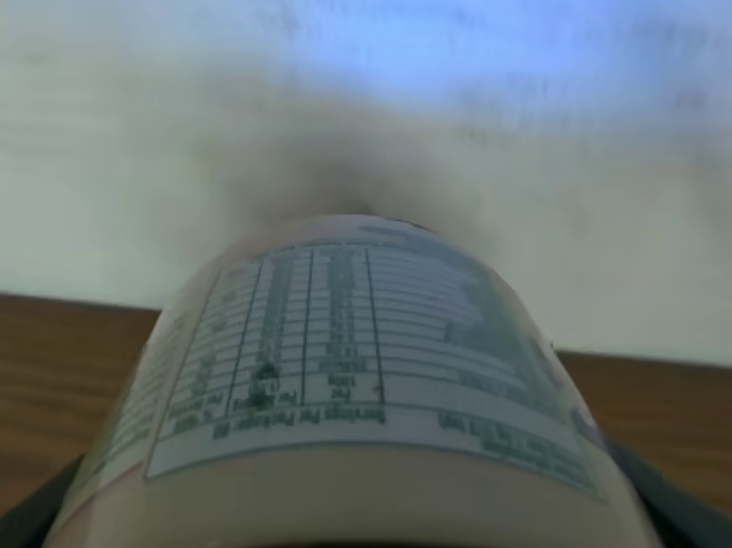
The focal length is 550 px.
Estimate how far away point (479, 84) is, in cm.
14.9
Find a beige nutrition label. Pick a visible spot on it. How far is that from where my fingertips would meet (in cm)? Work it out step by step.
Where the fingertips would meet: at (329, 469), depth ≈ 9.5 cm
Beige nutrition label: at (360, 348), depth ≈ 6.6 cm
Ahead = object depth - fingertip depth = 6.6 - 9.5 = -2.9 cm
Right of the fingertips ≈ 0.4 cm
Down from the fingertips ≈ -2.5 cm
Total distance = sqrt(ahead^2 + right^2 + down^2) = sqrt((-2.9)^2 + 0.4^2 + (-2.5)^2) = 3.8 cm
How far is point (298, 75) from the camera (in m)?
0.15
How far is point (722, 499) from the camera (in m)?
0.21
